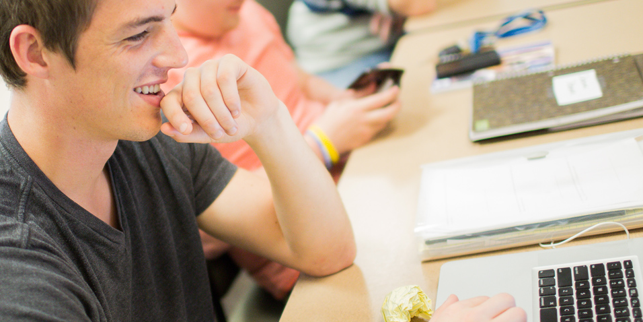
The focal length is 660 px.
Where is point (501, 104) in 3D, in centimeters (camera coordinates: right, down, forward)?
(35, -11, 133)

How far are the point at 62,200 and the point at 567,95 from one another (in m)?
0.93

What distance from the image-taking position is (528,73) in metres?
1.41

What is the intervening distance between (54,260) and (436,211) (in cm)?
57

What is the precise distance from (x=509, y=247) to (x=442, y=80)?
0.65 metres

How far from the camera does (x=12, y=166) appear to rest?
0.84 m

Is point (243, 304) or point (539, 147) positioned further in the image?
point (243, 304)

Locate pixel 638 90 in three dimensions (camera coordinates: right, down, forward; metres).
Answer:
(0.57, -0.13, 1.23)

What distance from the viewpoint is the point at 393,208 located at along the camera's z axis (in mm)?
1150

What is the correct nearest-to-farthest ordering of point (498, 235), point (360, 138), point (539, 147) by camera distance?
point (498, 235)
point (539, 147)
point (360, 138)

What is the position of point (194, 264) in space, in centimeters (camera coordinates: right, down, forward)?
(-23, 19, 118)

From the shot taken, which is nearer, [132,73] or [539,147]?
[132,73]

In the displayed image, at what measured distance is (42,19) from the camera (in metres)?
0.79

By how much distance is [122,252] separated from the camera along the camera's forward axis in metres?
0.97

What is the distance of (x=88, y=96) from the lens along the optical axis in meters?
0.85

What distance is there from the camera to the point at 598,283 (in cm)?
82

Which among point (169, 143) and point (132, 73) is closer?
point (132, 73)

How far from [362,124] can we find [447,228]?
1.49 feet

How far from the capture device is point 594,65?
52.6 inches

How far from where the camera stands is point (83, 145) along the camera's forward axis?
905 millimetres

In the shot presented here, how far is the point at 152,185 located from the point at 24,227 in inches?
11.9

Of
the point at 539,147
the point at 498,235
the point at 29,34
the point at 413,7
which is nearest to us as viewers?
the point at 29,34

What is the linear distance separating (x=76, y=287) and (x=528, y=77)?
100 centimetres
